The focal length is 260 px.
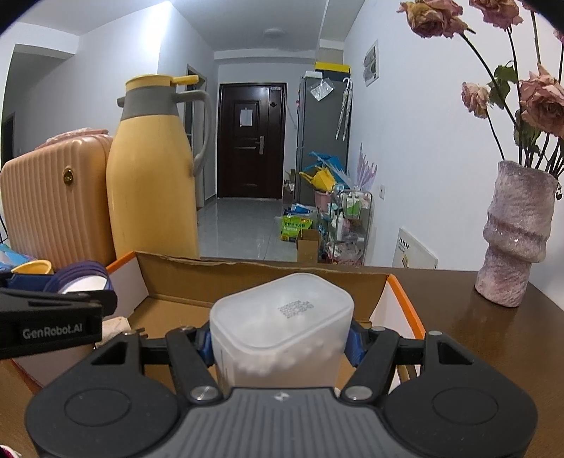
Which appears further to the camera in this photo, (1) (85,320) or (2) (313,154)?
(2) (313,154)

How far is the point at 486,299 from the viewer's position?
14.20 inches

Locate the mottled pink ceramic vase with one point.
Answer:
[516,233]

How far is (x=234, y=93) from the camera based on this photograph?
153.01 inches

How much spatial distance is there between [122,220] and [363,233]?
5.965ft

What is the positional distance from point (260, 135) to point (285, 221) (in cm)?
223.9

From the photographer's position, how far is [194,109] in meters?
3.330

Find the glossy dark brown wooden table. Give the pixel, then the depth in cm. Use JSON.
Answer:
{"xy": [494, 345], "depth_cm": 25.2}

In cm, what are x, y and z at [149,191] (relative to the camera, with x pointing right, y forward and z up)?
(-17.7, 30.9, 8.3)

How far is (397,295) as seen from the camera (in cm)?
24.8

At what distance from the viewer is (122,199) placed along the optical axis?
12.03 inches

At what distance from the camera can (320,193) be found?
2.505 metres

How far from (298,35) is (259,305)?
410.6 centimetres

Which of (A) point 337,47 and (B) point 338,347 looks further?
(A) point 337,47

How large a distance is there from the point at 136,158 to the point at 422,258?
44.17 inches

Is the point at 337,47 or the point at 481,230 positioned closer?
the point at 481,230

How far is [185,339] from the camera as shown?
8.6 centimetres

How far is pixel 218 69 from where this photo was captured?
369.0cm

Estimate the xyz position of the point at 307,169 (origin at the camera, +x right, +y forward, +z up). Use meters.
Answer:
(0.255, 2.595, 0.867)
